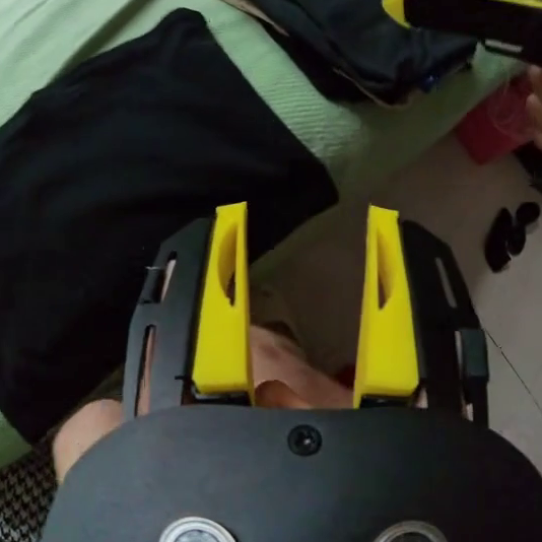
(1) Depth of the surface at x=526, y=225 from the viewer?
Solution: about 863 millimetres
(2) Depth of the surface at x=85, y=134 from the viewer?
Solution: about 284 millimetres
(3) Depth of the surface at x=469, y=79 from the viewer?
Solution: about 346 millimetres
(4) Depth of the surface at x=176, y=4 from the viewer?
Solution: about 308 millimetres
